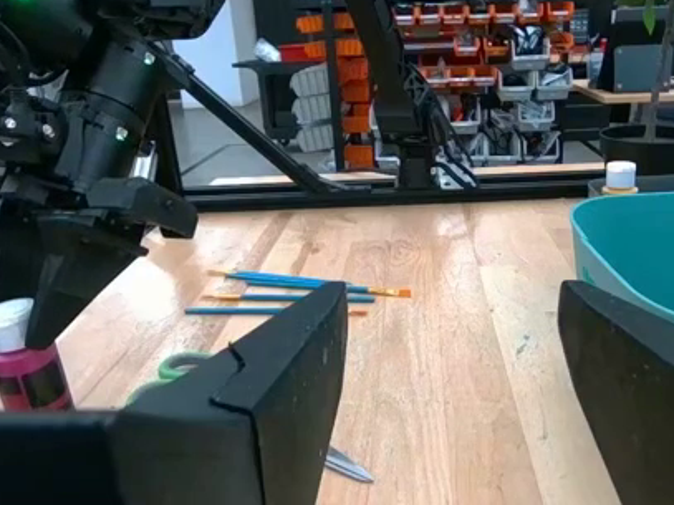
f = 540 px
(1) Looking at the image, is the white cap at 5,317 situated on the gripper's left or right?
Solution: Left.
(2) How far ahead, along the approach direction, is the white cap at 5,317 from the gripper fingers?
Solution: About 6.5 inches.
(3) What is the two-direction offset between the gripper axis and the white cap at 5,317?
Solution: 9.2 inches left, 4.2 inches down.
